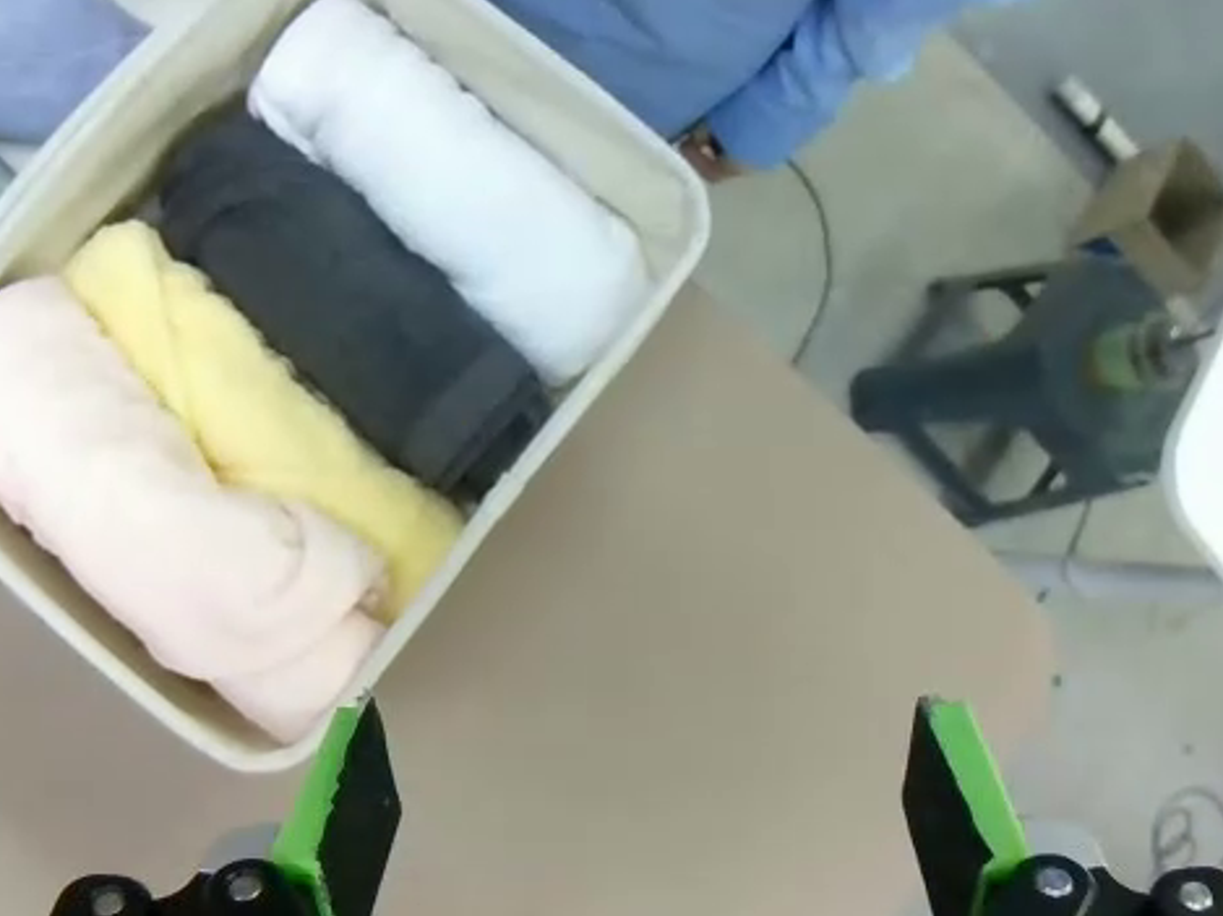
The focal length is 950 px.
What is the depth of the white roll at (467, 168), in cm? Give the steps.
Actual span ≈ 6.7 cm
Edges: (403, 240), (506, 126)
Apparent span = sqrt((506 - 403)^2 + (240 - 126)^2) = 154 px
Depth = focal length * actual span / apparent span = 950 * 6.7 / 154 = 41.3 cm
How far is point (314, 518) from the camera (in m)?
0.337
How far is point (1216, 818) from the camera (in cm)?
173.2
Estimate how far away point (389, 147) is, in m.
0.383
